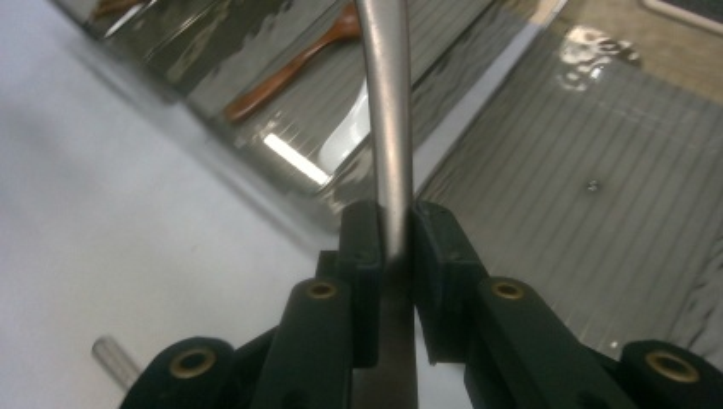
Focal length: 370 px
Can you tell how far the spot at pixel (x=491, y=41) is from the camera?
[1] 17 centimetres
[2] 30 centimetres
[2]

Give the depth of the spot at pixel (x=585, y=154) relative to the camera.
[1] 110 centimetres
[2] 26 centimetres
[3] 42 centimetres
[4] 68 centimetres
[2]

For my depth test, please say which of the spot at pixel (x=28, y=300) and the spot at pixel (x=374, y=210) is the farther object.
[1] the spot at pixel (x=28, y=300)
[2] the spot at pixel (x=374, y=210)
[1]

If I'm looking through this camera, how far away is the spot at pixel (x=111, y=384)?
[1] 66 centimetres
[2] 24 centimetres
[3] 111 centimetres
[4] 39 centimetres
[2]

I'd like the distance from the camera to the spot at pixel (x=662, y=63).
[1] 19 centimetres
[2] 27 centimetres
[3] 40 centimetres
[2]

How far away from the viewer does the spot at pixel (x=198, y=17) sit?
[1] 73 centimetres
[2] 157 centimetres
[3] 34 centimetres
[3]

